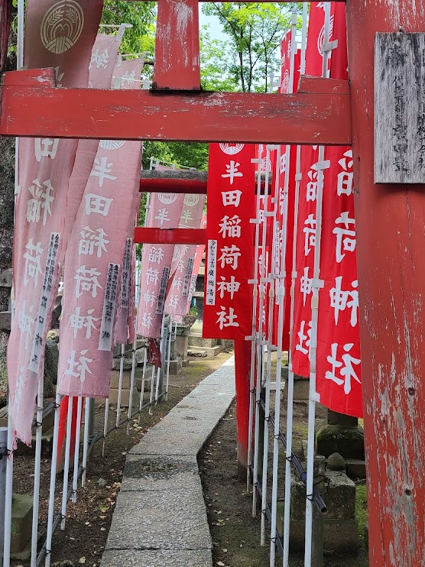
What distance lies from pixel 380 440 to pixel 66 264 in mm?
3166

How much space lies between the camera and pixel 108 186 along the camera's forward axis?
5214mm

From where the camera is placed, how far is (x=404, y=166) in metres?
2.62

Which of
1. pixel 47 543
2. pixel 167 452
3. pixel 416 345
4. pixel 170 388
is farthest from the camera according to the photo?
pixel 170 388

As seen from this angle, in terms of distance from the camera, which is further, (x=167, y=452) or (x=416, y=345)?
(x=167, y=452)

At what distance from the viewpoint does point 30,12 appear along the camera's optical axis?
3.45 m

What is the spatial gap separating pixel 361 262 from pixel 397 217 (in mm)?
260

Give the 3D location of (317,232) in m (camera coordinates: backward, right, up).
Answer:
(-3.35, 0.56, 0.27)

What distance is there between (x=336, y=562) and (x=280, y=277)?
2344 mm

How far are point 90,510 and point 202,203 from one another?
652 cm

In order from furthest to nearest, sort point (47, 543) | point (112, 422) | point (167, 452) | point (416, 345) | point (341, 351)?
point (112, 422) → point (167, 452) → point (47, 543) → point (341, 351) → point (416, 345)

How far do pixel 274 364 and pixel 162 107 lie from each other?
45.7ft

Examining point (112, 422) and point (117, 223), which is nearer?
point (117, 223)

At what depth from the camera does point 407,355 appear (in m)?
2.62

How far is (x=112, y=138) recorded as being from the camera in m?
2.98

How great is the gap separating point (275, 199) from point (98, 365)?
2.05 meters

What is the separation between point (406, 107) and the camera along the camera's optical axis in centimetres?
263

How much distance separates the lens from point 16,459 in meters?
7.44

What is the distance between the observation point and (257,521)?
5955 millimetres

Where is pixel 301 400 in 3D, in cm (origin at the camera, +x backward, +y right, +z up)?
(-1225, 174, -227)

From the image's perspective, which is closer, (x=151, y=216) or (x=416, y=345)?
(x=416, y=345)

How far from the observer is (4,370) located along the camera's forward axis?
31.2 ft

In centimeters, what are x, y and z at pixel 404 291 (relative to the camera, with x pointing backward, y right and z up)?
(-263, 81, -3)
